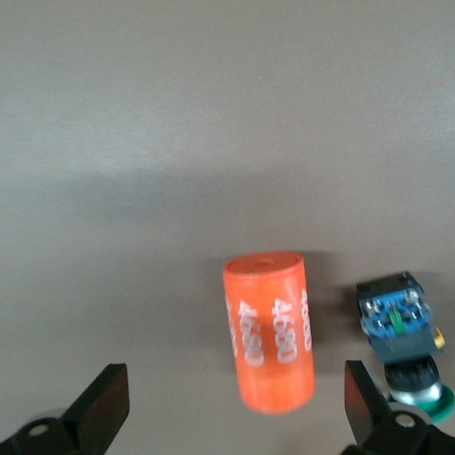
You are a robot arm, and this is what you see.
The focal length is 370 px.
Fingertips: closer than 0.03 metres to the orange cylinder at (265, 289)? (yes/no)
no

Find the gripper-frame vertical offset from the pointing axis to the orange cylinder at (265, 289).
0.031 metres up

